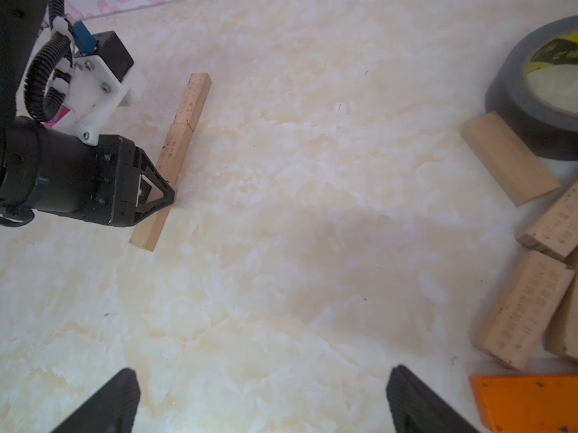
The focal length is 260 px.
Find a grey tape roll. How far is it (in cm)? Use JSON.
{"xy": [563, 137], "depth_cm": 19.3}
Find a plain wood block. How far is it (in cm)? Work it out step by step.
Position in the image: (521, 173)
Endpoints: (477, 117), (540, 197)
Size in the image = √((540 − 477)² + (197 − 117)²) = 102 px
Real size ≈ 7.7 cm
Distance from the camera = focal length × real size ÷ size in the image = 260 × 7.7 ÷ 102 = 19.6 cm
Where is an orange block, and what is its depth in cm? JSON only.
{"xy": [526, 405], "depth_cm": 16.2}
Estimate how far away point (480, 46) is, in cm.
26.0
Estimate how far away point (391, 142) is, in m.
0.255
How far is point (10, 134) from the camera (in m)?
0.145
